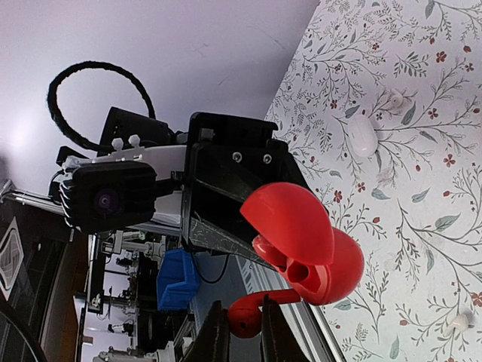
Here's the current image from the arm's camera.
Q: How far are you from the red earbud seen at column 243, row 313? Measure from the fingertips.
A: 1 centimeter
